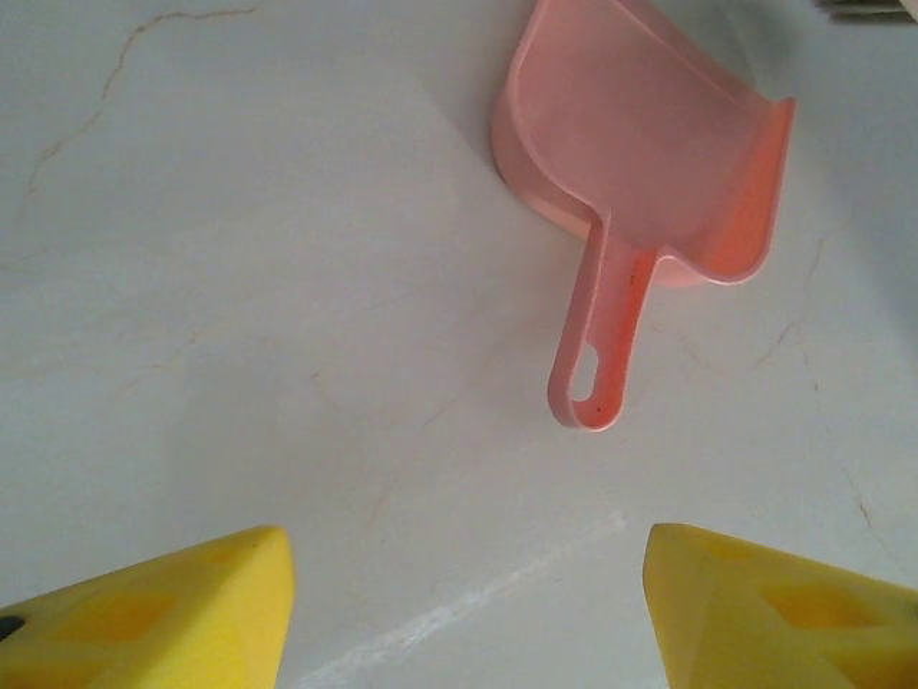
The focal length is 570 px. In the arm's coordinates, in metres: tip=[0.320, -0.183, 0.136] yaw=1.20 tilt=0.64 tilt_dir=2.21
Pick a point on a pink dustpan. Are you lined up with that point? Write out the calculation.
Pink dustpan: pixel (631, 160)
Going straight down, the gripper lands at: (347, 467)
Gap right in the image ~ 0.126 m
Gap up in the image ~ 0.131 m
Image right, in the arm's axes = (cos(yaw), sin(yaw)) = (cos(1.20), sin(1.20)) = (0.362, 0.932)
Image up, in the arm's axes = (-sin(yaw), cos(yaw)) = (-0.932, 0.362)
Move = gap right * image right + gap up * image up = 0.126 * (0.362, 0.932) + 0.131 * (-0.932, 0.362) = (-0.076, 0.165) m
New position = tip + move = (0.320, -0.183) + (-0.076, 0.165) = (0.244, -0.018) m
Distance to move = sqrt((-0.076)**2 + 0.165**2) = 0.182 m
Lined up (within 0.02 m)? 0.182 >= 0.02, so no
